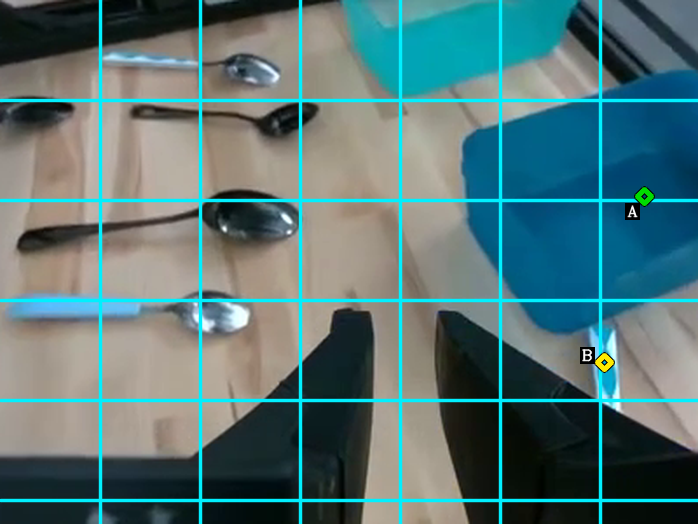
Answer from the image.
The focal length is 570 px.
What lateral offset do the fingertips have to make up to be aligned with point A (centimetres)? 18.8 cm right
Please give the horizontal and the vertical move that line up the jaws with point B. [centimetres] 12.3 cm right and 11.5 cm down
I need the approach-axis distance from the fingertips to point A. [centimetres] Approx. 28.8 cm
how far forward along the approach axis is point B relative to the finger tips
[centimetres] Approx. 17.3 cm
